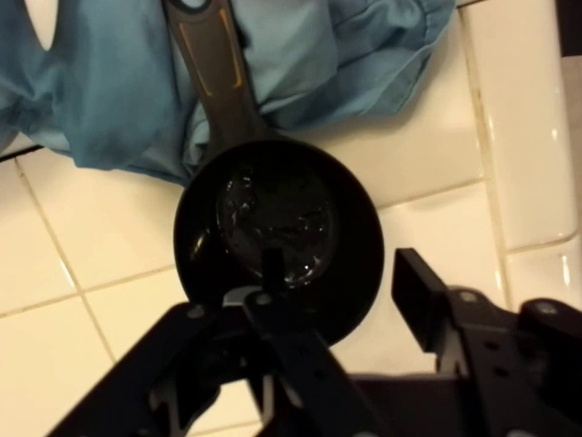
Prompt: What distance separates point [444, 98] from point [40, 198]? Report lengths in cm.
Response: It comes to 20.6 centimetres.

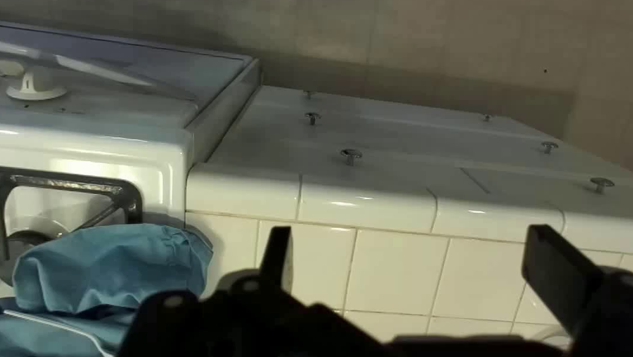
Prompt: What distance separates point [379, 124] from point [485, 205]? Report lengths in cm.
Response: It comes to 33.8 centimetres.

